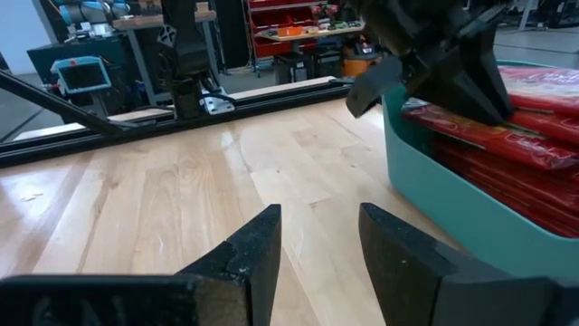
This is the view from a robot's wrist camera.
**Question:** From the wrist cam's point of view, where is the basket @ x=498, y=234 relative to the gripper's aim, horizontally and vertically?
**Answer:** 13.8cm to the right, 6.5cm down

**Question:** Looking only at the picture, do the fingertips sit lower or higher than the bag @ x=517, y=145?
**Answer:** lower

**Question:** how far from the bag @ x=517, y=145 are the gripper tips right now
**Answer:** 20.2cm

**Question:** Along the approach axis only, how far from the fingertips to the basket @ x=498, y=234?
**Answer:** 8.2cm

